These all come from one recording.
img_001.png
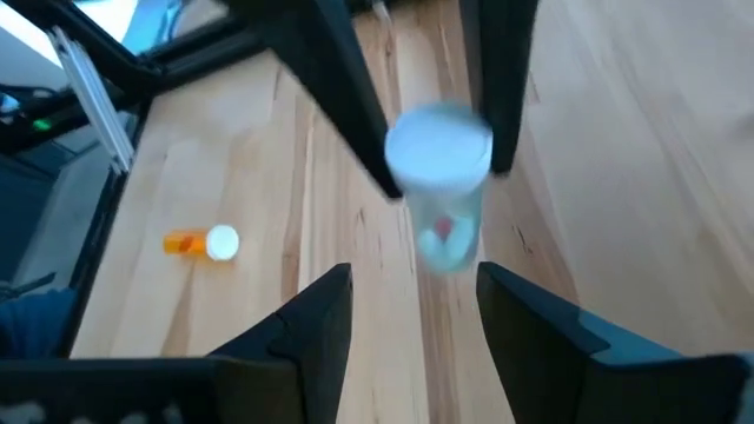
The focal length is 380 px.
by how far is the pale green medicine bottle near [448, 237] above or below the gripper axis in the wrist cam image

Offset is 16 millimetres up.

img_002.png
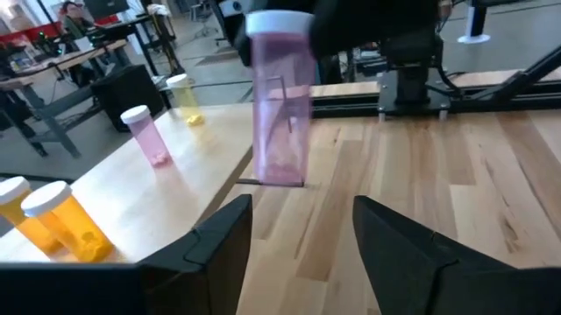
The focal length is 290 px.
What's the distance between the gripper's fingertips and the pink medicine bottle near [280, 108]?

Approximately 44 millimetres.

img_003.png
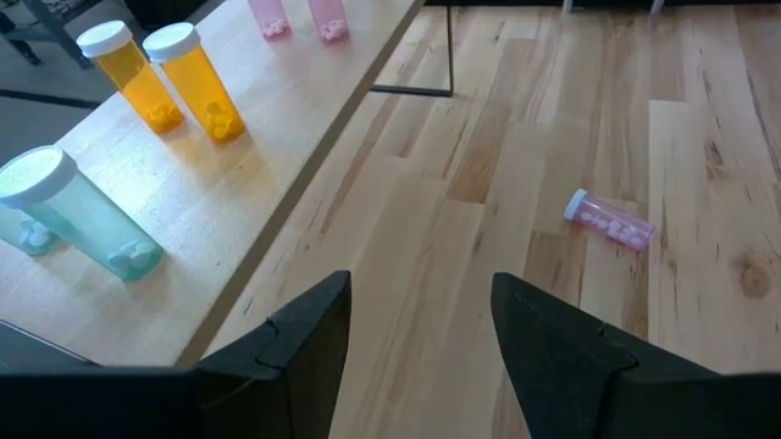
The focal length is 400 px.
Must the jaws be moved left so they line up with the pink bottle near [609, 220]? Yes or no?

No.

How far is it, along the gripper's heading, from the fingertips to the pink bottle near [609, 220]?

The pink bottle near [609, 220]: 201 millimetres.

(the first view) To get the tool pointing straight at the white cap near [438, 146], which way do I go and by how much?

1 millimetre right and 40 millimetres up.

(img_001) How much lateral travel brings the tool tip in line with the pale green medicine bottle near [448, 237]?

5 millimetres right or so.

